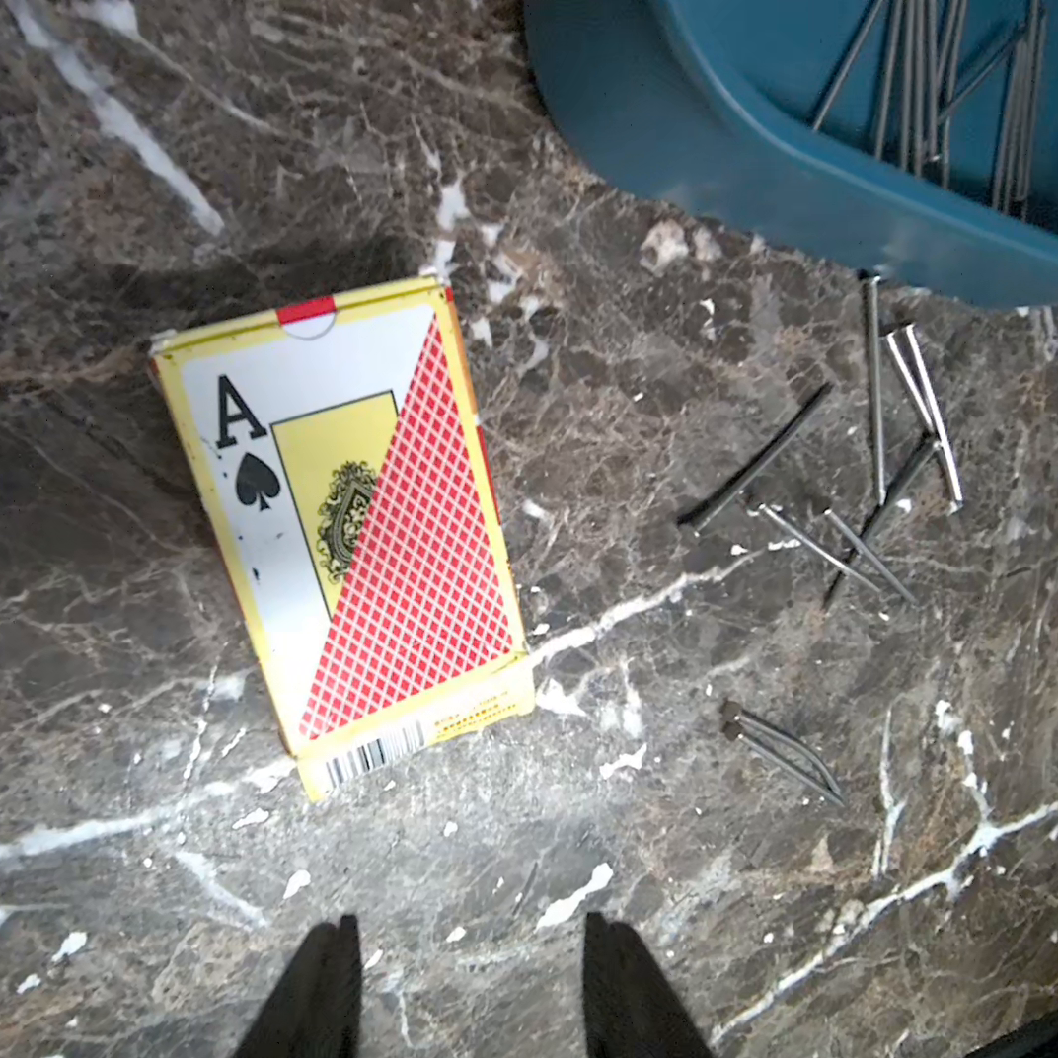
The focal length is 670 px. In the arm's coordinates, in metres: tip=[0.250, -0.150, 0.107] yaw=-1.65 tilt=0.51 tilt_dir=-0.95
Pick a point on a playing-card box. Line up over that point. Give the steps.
Playing-card box: pixel (325, 413)
Spot straight below the gripper: (356, 752)
Error right in the image ≈ -0.005 m
Error up in the image ≈ 0.076 m
Image right, in the arm's axes = (cos(yaw), sin(yaw)) = (cos(-1.65), sin(-1.65)) = (-0.079, -0.997)
Image up, in the arm's axes = (-sin(yaw), cos(yaw)) = (0.997, -0.079)
Move = error right × image right + error up × image up = -0.005 × (-0.079, -0.997) + 0.076 × (0.997, -0.079) = (0.076, -0.001) m
New position = tip + move = (0.250, -0.150) + (0.076, -0.001) = (0.326, -0.151) m
Distance to move = √(0.076² + (-0.001)²) = 0.076 m
Lined up already (within 0.02 m)? 0.076 ≥ 0.02, so no
